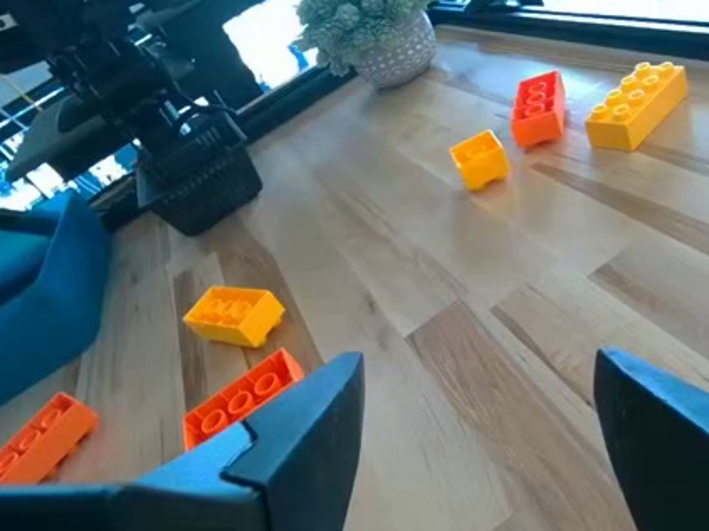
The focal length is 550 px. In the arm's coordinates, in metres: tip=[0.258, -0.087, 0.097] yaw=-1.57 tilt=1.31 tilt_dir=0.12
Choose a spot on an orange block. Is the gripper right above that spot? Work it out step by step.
Orange block: pixel (41, 446)
Going straight down, the gripper lands: below the image
Offset right in the image ~ -0.314 m
Offset up in the image ~ 0.125 m
Image right, in the arm's axes = (cos(yaw), sin(yaw)) = (cos(-1.57), sin(-1.57)) = (0.001, -1.000)
Image up, in the arm's axes = (-sin(yaw), cos(yaw)) = (1.000, 0.001)
Move = offset right * image right + offset up * image up = -0.314 * (0.001, -1.000) + 0.125 * (1.000, 0.001) = (0.125, 0.314) m
Goal = tip + move = (0.258, -0.087) + (0.125, 0.314) = (0.383, 0.227) m
Length of the move = sqrt(0.125**2 + 0.314**2) = 0.338 m
Lined up (within 0.02 m)? 0.338 >= 0.02, so no
